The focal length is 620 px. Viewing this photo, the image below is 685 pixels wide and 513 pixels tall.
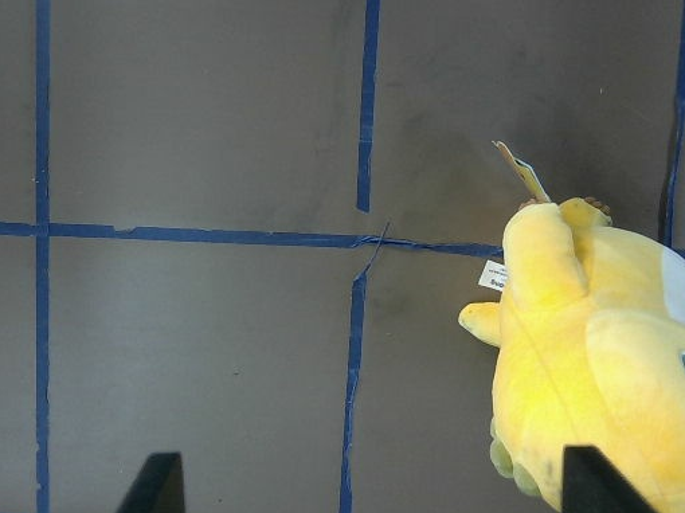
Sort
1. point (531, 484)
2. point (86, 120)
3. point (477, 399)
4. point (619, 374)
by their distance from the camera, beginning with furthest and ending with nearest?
point (477, 399), point (86, 120), point (531, 484), point (619, 374)

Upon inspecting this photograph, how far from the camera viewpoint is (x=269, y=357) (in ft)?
1.583

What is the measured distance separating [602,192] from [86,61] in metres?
0.397

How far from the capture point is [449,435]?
19.52 inches

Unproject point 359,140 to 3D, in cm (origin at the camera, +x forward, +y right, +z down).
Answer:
(46.5, 1.2, -8.7)

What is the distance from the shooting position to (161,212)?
0.466m

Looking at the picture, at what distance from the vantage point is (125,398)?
0.483 meters

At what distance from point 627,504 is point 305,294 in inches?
14.45

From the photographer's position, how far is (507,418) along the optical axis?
1.094ft

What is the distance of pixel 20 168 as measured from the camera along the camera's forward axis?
18.02 inches

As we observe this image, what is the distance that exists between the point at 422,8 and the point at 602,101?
5.94 inches

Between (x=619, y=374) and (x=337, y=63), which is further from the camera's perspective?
(x=337, y=63)

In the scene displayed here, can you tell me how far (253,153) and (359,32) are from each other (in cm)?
11.8

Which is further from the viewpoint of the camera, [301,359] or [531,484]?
[301,359]

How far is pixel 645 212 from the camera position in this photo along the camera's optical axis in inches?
18.89

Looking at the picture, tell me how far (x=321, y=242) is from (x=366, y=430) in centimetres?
15.2

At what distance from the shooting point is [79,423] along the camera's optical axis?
1.587ft

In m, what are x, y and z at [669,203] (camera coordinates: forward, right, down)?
(0.480, 0.248, -0.040)

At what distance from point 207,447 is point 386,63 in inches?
12.79

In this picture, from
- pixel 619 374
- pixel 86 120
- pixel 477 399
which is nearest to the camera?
pixel 619 374

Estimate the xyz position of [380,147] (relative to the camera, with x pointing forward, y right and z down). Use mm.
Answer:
(466, 29, -82)

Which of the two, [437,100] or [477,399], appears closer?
[437,100]

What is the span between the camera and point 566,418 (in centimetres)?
30.6
